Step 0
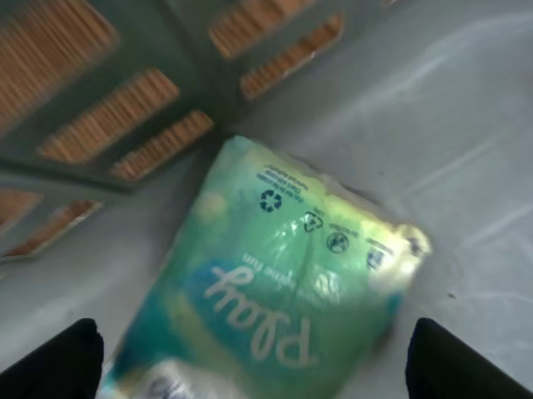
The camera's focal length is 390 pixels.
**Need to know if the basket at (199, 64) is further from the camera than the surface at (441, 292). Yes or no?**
No

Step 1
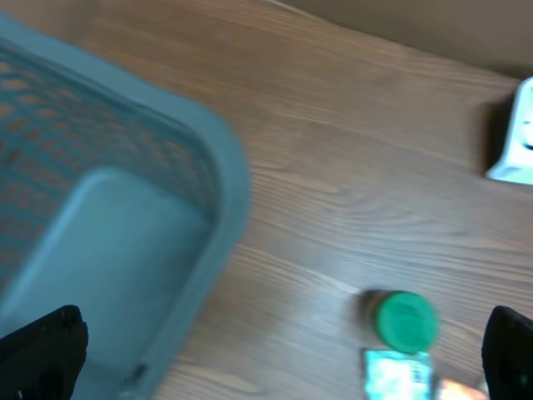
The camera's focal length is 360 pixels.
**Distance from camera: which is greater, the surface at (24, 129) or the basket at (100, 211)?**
The basket at (100, 211)

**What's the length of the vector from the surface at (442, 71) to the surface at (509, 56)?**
About 3.5 inches

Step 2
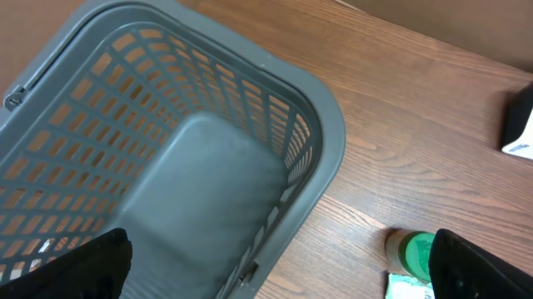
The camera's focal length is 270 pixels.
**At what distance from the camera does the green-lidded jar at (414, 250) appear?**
About 14.7 inches

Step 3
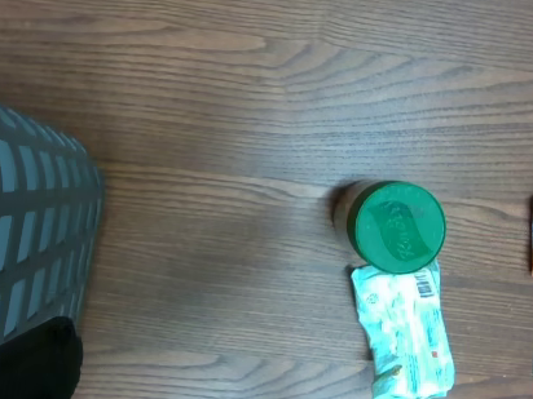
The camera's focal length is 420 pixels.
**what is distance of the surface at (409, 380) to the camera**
About 13.5 inches

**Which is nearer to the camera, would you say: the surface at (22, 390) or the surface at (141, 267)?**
The surface at (22, 390)

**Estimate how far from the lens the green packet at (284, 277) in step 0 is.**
About 3.2 inches

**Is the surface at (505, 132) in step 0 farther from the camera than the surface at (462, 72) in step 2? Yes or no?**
No

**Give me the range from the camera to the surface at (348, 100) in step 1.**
About 21.5 inches

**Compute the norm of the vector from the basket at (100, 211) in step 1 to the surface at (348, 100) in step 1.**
About 15.5 inches

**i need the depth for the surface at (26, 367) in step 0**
About 2.6 inches

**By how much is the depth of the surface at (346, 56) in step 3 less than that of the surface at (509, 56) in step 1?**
5.9 inches

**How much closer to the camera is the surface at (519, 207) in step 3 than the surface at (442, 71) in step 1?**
7.0 inches

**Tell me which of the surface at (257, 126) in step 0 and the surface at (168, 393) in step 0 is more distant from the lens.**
The surface at (257, 126) in step 0

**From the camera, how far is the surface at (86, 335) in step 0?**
About 3.1 inches

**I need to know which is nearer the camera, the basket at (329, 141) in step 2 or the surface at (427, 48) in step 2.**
The basket at (329, 141) in step 2

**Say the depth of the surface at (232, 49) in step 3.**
About 14.4 inches

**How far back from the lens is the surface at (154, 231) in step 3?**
About 14.7 inches

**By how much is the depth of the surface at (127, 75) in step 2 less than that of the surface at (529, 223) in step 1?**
5.8 inches

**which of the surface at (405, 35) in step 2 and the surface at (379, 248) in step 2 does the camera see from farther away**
The surface at (405, 35) in step 2

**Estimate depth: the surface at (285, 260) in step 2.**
About 18.4 inches

